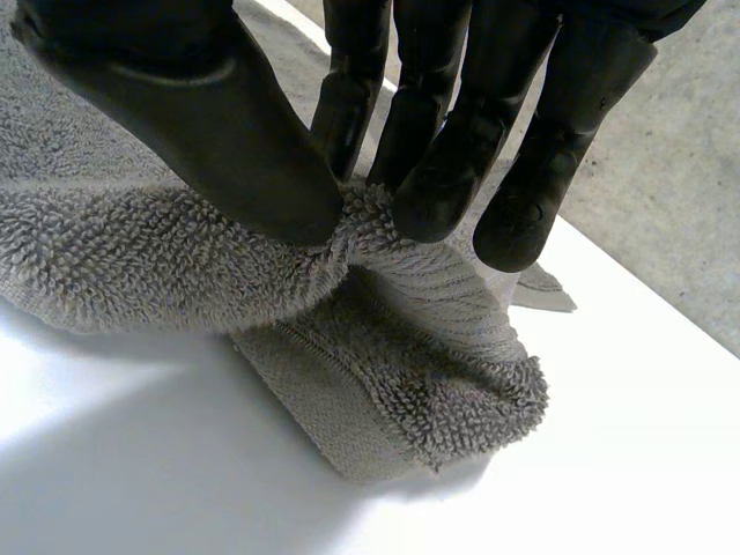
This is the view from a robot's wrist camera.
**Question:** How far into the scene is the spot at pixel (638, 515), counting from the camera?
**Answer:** 287 mm.

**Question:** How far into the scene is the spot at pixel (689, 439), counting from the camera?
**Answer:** 369 mm.

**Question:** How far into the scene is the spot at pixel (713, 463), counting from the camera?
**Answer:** 362 mm.

